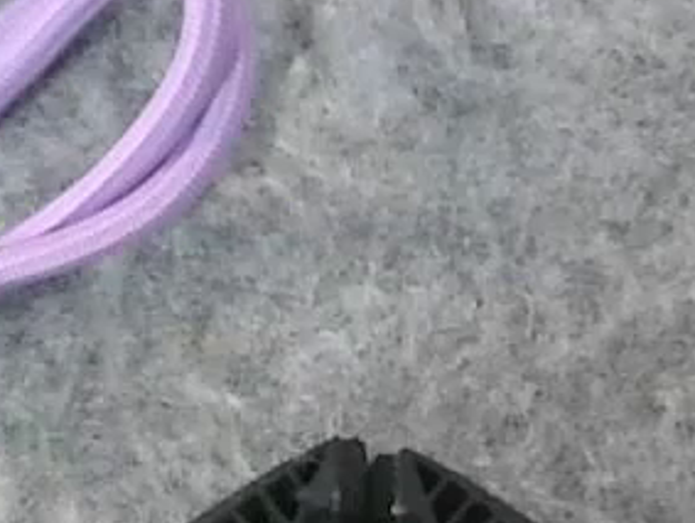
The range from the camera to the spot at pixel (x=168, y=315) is 14.3 cm.
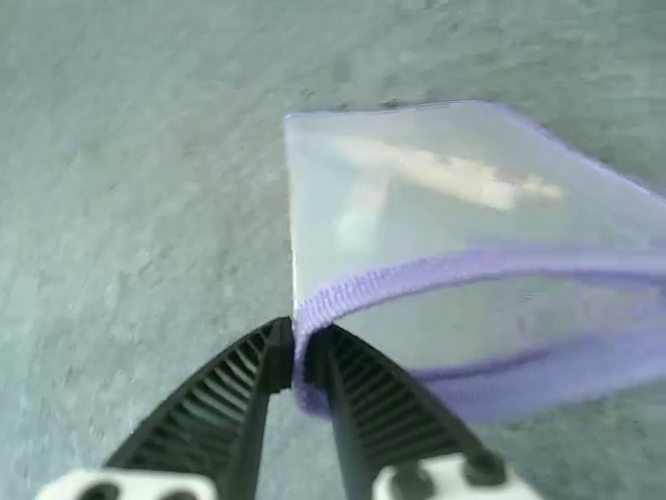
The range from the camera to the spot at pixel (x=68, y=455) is 27.3 cm.
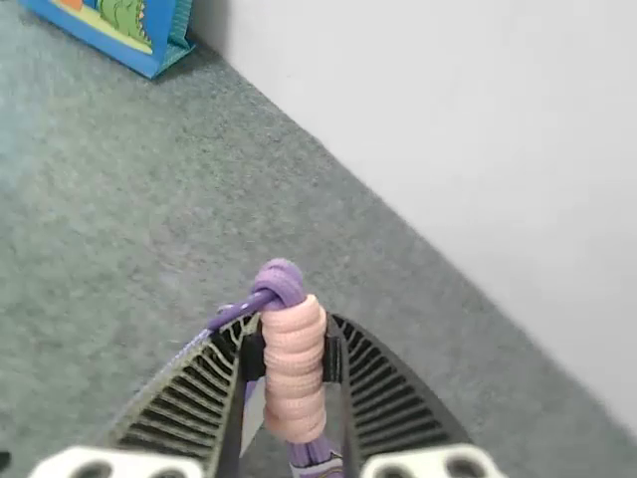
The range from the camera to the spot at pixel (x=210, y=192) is 48.7 cm.
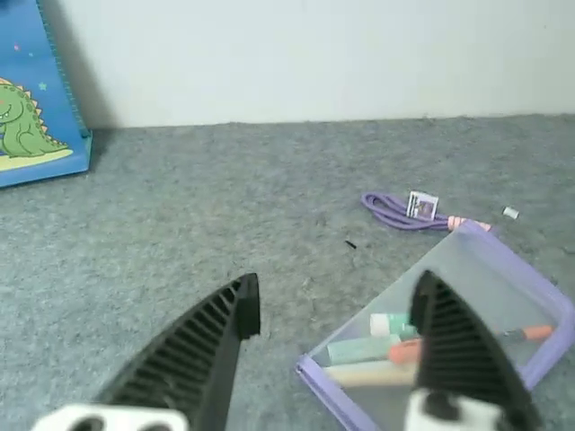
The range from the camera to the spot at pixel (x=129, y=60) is 53.8 cm.
